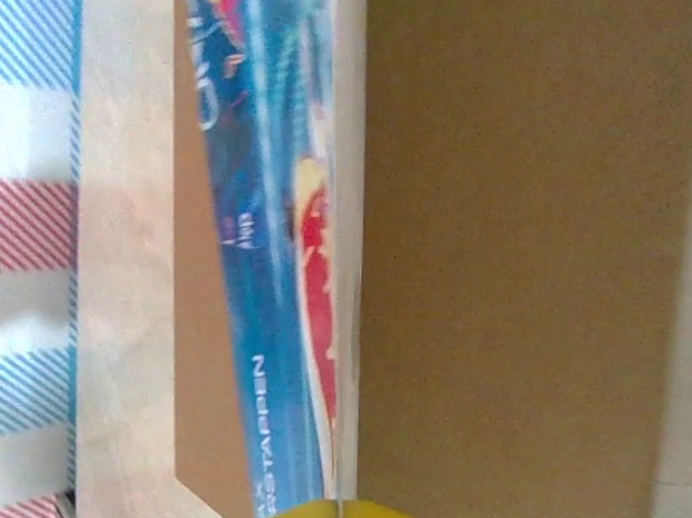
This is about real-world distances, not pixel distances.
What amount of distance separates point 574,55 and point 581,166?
3.3 cm

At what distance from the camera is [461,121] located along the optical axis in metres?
0.219

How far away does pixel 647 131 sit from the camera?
17.1cm

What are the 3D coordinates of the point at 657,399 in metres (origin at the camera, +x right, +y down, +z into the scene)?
(0.087, 0.039, 0.169)

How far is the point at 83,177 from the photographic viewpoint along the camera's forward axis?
0.527m

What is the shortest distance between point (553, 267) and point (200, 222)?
233mm

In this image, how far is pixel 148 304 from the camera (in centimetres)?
43.3

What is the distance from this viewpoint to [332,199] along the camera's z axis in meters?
0.256

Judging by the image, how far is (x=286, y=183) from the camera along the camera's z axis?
27.7 centimetres

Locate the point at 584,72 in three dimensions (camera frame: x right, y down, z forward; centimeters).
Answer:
(7.0, -5.5, 18.5)

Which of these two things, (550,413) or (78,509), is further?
(78,509)

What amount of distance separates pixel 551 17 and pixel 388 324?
4.84 inches

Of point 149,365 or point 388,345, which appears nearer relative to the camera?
point 388,345

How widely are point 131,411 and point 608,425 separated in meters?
0.385

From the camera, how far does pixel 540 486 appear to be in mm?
196

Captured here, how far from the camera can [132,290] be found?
0.452 m

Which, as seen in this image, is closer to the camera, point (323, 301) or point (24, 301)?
point (323, 301)

